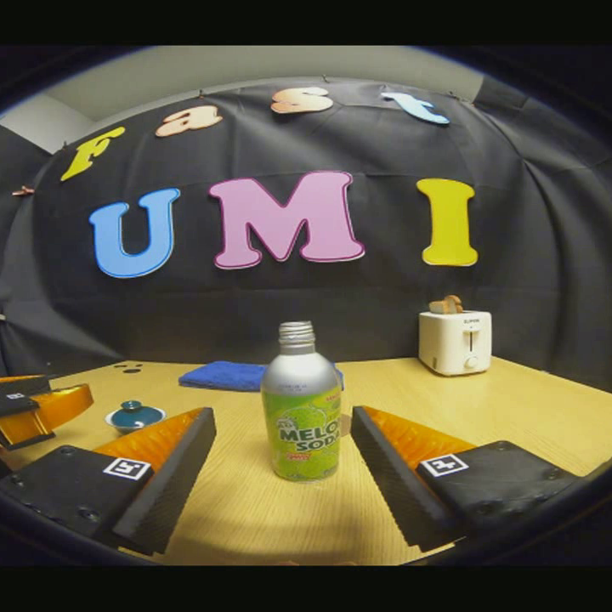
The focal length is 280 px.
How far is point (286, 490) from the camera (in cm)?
22.0
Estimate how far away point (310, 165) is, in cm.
63.9
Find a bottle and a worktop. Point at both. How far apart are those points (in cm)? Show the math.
Bottle: pixel (302, 408), depth ≈ 20.0 cm
Worktop: pixel (500, 408), depth ≈ 30.5 cm
Offset across the image ≈ 33.3 cm
Depth offset = 30.5 - 20.0 = 10.5 cm
Straight-line distance = √(offset across the image² + depth offset²) = √(33.3² + 10.5²) = 34.9 cm
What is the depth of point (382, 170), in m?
0.61
